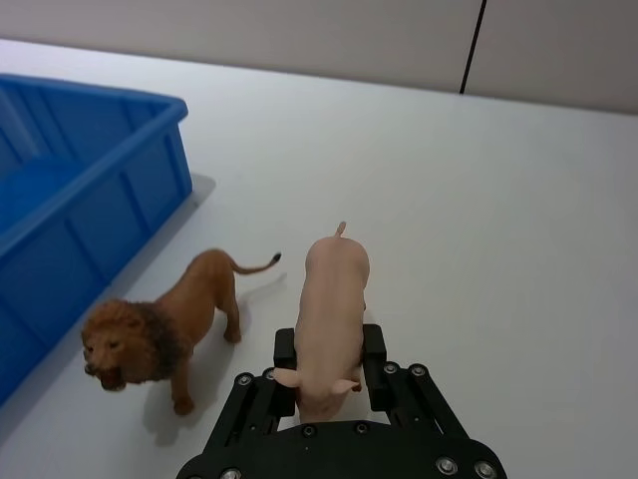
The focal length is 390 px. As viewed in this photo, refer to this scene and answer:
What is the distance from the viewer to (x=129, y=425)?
182 millimetres

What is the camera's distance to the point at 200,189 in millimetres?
318

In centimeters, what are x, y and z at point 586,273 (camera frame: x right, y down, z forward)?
(17.1, 2.2, 24.7)

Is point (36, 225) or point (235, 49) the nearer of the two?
point (36, 225)

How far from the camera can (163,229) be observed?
0.282 meters

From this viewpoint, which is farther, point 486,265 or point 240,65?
point 240,65

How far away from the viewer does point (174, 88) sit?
1.493 ft

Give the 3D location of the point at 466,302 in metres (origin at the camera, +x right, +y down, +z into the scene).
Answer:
(0.089, 0.037, 0.233)

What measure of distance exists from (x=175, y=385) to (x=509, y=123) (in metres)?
0.378

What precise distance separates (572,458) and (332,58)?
435 millimetres

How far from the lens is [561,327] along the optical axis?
219mm

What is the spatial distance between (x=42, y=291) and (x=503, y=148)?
36.4 centimetres

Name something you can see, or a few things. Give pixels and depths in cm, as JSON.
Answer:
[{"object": "pig", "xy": [334, 280], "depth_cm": 16.7}]

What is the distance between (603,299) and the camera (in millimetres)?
232

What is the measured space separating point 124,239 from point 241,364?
0.372ft

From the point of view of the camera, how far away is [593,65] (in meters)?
0.385

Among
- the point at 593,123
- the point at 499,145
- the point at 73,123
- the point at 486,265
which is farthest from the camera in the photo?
the point at 593,123

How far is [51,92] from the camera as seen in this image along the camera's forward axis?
0.960ft
